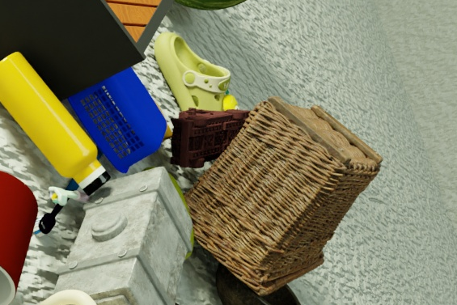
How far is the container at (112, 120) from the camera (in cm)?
80.9
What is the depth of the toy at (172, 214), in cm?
83.0
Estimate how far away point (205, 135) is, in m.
0.915
